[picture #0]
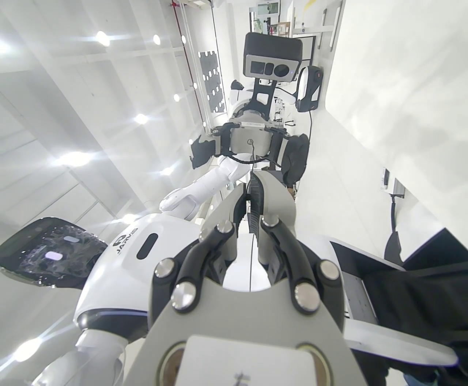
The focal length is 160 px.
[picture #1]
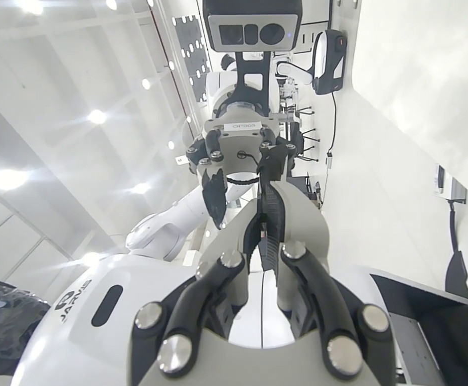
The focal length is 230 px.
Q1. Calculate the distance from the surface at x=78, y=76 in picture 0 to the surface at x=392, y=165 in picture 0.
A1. around 570 cm

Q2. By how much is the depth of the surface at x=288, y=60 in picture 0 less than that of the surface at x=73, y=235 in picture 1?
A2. 483 cm

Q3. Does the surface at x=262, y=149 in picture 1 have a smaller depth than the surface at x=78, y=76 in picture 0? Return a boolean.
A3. true

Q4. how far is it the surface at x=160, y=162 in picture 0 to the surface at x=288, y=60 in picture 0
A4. around 617 cm

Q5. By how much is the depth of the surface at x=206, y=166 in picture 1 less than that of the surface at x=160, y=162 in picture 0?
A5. 533 cm

